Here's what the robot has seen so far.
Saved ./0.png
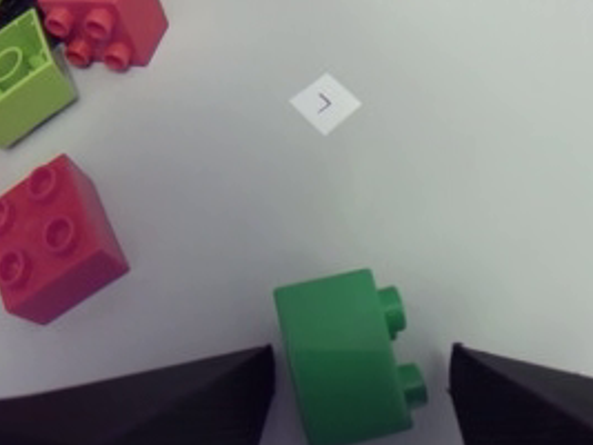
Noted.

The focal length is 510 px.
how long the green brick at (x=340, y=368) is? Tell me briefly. Looks like 31 mm.
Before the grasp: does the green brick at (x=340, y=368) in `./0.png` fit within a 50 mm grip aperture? Yes.
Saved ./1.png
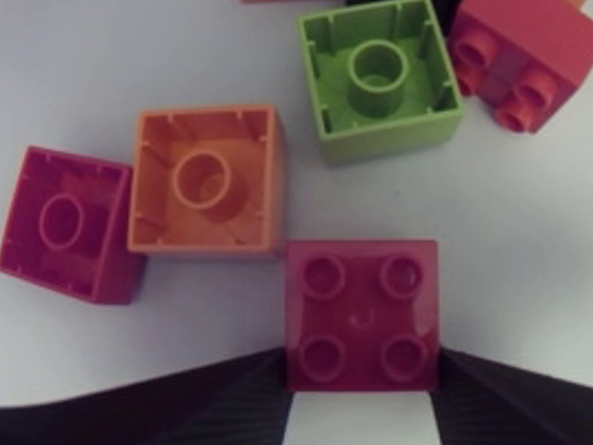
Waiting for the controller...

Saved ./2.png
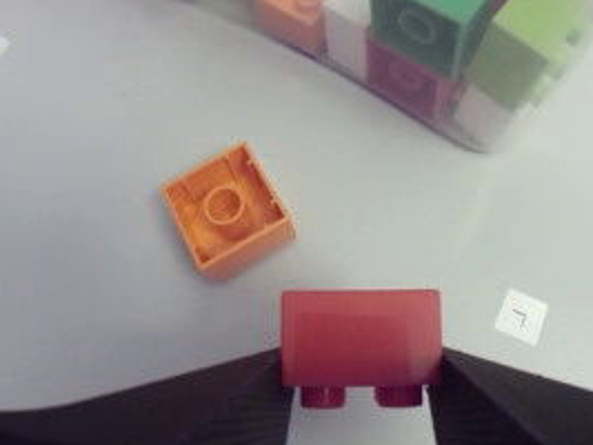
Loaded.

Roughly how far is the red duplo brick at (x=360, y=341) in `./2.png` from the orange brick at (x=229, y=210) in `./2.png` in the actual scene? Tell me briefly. 82 mm or so.
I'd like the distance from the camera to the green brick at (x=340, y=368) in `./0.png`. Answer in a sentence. It's 89 mm away.
